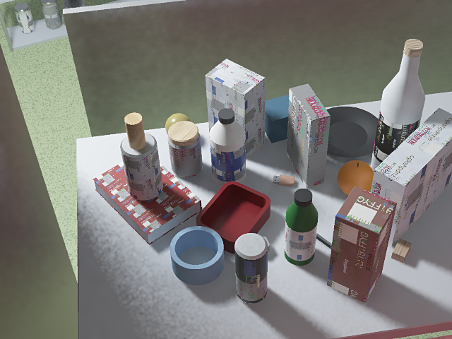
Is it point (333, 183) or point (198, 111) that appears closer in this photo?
point (333, 183)

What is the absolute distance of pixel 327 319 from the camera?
1.187 meters

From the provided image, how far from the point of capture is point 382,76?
6.321 ft

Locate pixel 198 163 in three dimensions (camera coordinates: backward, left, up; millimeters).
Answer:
(-1399, 53, 12)

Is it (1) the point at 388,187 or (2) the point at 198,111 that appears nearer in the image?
(1) the point at 388,187

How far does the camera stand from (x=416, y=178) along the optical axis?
1.190m

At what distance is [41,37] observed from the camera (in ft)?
10.334

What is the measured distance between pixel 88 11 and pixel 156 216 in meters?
0.593

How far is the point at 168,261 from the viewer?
127.9 centimetres

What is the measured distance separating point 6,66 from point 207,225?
1.593 feet

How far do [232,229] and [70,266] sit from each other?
64.6 centimetres

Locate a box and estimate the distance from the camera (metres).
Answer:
(417, 171), 1.185 metres

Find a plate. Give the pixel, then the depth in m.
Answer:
(351, 131), 1.488 m

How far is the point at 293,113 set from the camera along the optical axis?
52.71 inches

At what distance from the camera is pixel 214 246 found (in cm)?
127.8

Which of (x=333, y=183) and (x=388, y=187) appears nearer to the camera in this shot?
(x=388, y=187)

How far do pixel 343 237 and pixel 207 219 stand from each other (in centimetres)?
30.6

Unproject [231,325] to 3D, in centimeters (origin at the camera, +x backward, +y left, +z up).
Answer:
(-118.4, -0.9, -26.0)

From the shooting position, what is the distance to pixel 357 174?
4.351ft
